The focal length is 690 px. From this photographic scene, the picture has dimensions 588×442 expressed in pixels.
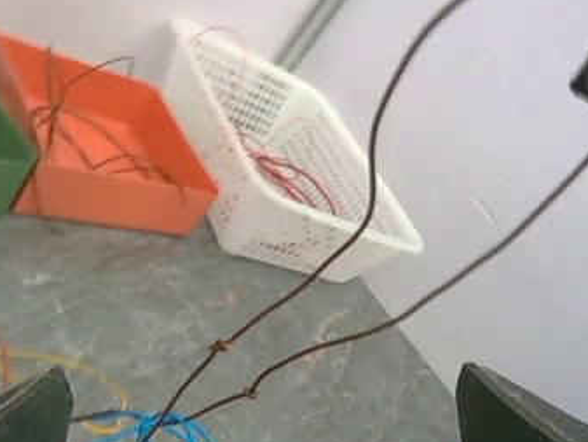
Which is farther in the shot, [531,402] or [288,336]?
[288,336]

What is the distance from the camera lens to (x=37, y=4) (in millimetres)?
736

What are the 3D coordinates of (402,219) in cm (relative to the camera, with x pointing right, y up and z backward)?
(12.9, 0.1, -82.9)

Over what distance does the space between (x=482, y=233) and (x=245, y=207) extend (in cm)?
33.3

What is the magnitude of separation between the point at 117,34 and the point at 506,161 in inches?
19.06

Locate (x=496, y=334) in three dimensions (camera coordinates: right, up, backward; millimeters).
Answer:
(245, -138, -828)

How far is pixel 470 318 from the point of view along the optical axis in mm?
848

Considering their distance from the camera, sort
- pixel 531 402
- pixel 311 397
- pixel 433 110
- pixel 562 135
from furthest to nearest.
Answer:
pixel 433 110 > pixel 562 135 > pixel 311 397 > pixel 531 402

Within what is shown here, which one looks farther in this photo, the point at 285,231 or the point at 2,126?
the point at 285,231

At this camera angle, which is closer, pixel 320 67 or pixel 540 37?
pixel 540 37

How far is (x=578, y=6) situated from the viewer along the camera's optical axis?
803 millimetres

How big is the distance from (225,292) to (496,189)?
37.3 cm

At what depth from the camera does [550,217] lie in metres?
0.803

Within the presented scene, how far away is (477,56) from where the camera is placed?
868 millimetres

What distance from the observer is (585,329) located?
2.528 ft

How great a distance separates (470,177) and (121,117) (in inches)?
16.66

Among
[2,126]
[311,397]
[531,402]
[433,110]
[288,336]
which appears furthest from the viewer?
[433,110]

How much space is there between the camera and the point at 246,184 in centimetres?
65.6

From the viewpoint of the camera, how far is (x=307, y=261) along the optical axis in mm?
762

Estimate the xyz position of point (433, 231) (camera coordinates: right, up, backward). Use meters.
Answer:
(0.178, -0.015, -0.886)

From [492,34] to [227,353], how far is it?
1.714 ft

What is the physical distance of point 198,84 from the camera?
2.449ft

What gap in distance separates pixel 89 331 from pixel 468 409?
0.420 metres
